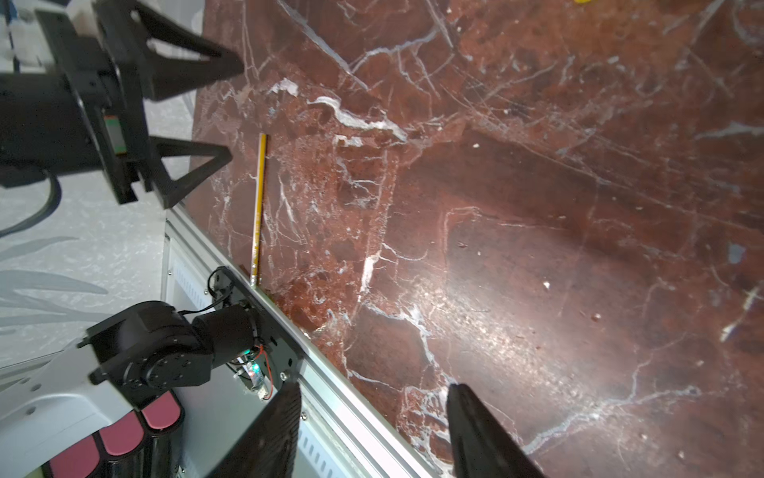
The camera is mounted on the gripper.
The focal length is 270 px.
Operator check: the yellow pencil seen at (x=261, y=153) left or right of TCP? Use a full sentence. The side of the gripper that the yellow pencil seen at (x=261, y=153) is on is the left.
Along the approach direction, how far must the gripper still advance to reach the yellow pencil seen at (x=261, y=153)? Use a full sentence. The yellow pencil seen at (x=261, y=153) lies ahead of the gripper tips, along the gripper axis, by 0.275 m.
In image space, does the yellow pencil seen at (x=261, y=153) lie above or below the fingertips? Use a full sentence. In the picture, the yellow pencil seen at (x=261, y=153) is above the fingertips.
